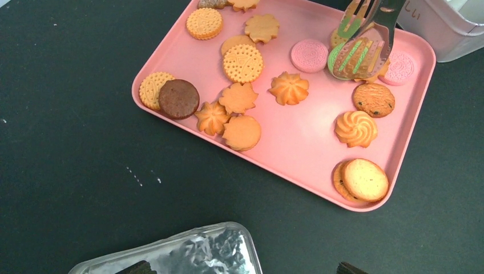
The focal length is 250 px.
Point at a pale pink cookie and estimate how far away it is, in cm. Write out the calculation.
Pixel: (310, 52)
Edges: (290, 52), (327, 59)
Apparent size = sqrt((327 - 290)**2 + (59 - 52)**2) = 38 px
True size ~ 4.3 cm
Depth = focal length * true size / apparent size = 250 * 4.3 / 38 = 28.3 cm
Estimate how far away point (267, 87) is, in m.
0.288
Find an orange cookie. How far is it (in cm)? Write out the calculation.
Pixel: (262, 24)
Edges: (245, 28), (278, 28)
Apparent size = 278 - 245 = 33 px
True size ~ 4.1 cm
Depth = focal length * true size / apparent size = 250 * 4.1 / 33 = 31.1 cm
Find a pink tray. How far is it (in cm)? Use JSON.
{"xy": [299, 150], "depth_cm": 26.1}
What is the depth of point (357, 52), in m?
0.238
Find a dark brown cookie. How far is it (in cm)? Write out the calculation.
Pixel: (178, 98)
Edges: (158, 99), (199, 99)
Apparent size = 199 - 158 = 41 px
True size ~ 4.3 cm
Depth = focal length * true size / apparent size = 250 * 4.3 / 41 = 26.2 cm
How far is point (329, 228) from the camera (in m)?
0.236
